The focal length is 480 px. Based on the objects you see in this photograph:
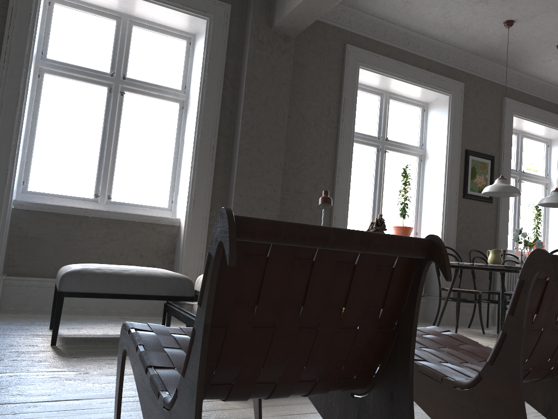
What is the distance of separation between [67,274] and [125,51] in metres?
2.51

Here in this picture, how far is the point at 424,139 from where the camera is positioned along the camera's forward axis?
6.22 metres

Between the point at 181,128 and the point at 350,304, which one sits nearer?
the point at 350,304

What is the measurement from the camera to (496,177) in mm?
6282

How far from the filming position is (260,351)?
39.6 inches

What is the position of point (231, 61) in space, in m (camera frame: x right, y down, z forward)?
(-0.65, -1.42, 4.62)

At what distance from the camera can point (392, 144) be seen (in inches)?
235

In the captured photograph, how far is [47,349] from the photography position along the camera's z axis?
2728mm

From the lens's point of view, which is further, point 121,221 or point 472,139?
point 472,139

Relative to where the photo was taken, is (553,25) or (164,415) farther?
(553,25)

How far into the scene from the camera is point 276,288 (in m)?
0.97

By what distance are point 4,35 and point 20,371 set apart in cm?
273

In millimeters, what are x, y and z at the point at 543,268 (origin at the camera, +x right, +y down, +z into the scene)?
(620, 149, 1228)

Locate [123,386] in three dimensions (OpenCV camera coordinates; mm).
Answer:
(-785, 790, 2155)

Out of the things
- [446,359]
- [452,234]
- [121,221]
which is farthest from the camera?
[452,234]

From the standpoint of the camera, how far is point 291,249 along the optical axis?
37.7 inches

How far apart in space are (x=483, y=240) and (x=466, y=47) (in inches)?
93.6

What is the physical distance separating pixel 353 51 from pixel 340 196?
5.24 feet

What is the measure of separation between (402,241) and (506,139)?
19.6ft

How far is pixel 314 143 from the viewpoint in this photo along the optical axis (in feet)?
16.4

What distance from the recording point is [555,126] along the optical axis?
6.86 m

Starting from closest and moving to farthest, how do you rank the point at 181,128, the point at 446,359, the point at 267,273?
1. the point at 267,273
2. the point at 446,359
3. the point at 181,128

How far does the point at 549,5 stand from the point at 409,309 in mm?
4793
